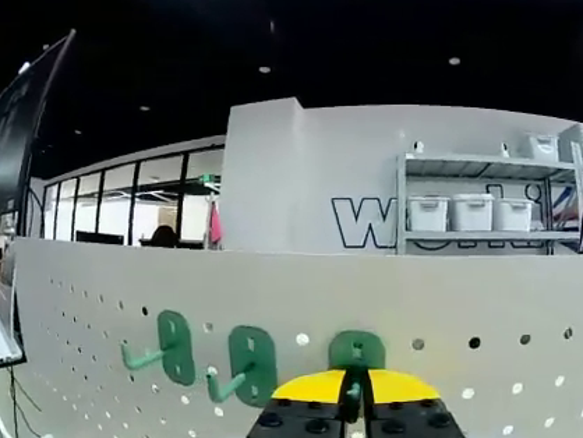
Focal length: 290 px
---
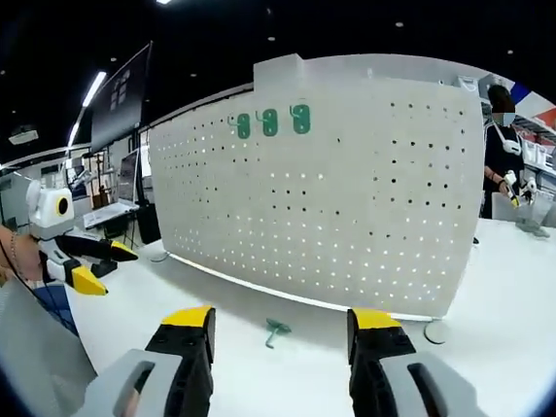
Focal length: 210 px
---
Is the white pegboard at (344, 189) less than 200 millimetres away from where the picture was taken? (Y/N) N.
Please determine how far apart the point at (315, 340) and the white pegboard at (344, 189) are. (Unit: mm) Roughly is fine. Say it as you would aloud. Two hundred thirty millimetres.
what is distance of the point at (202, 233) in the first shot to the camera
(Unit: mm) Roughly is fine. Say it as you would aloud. Three thousand six hundred twenty-nine millimetres.
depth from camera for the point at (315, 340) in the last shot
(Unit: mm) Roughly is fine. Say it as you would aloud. Two hundred sixty-one millimetres.
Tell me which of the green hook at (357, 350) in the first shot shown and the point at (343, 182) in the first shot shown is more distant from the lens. The point at (343, 182) in the first shot shown.
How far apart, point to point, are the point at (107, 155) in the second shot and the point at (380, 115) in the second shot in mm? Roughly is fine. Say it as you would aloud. Five thousand seven hundred twelve millimetres.
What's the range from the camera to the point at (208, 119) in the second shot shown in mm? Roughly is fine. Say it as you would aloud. Three hundred fifty-seven millimetres.
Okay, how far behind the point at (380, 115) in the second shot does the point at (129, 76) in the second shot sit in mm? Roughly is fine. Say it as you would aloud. Three hundred millimetres.
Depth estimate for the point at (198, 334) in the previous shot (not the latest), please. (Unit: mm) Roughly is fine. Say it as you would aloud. One hundred forty-four millimetres.
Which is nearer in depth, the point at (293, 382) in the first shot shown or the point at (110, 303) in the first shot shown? The point at (293, 382) in the first shot shown.
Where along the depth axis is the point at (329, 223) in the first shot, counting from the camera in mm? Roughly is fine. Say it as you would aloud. Two thousand six hundred twenty-three millimetres.
